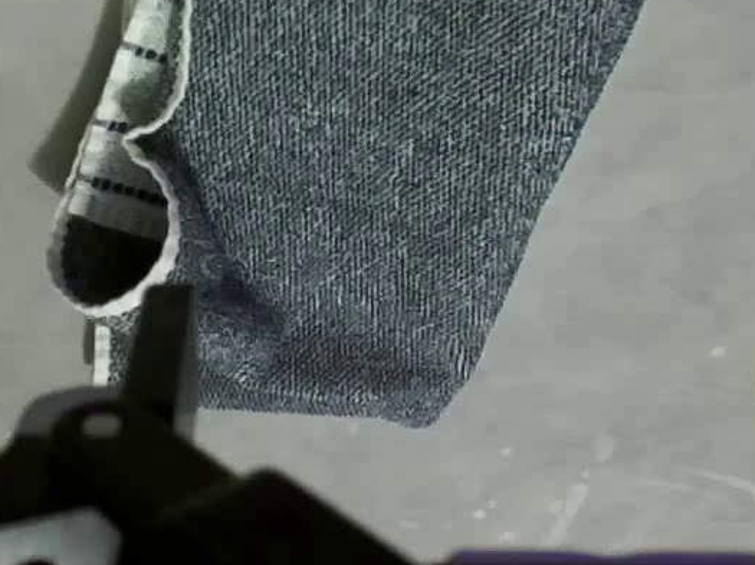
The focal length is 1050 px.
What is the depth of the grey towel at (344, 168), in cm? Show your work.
Real size ≈ 20.2 cm
Edges: (113, 66), (524, 248)
Size in pixels = √((524 − 113)² + (248 − 66)²) = 449 px
Distance from the camera = focal length × real size / size in pixels = 1050 × 20.2 / 449 = 47.2 cm
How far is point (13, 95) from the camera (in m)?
0.47
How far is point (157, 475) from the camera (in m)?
0.11
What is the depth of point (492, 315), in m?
0.51
